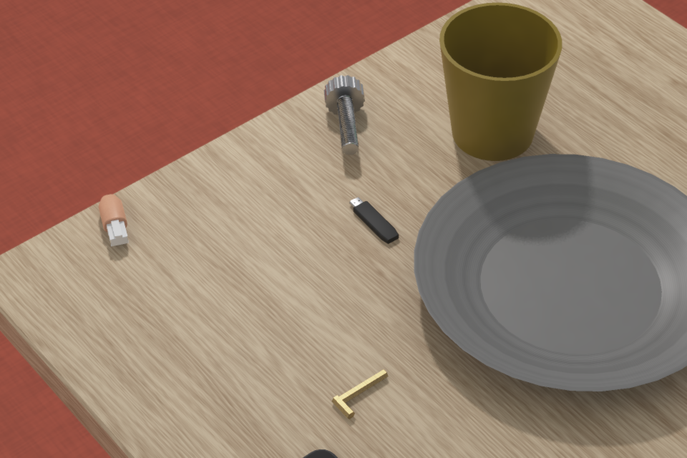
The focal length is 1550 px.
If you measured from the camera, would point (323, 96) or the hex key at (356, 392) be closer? hex key at (356, 392)
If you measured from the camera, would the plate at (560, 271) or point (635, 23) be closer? plate at (560, 271)
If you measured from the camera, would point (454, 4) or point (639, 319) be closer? point (639, 319)
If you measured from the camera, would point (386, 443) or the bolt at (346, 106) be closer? point (386, 443)
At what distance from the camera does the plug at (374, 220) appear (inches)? 41.0
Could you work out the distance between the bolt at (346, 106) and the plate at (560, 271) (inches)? 7.9
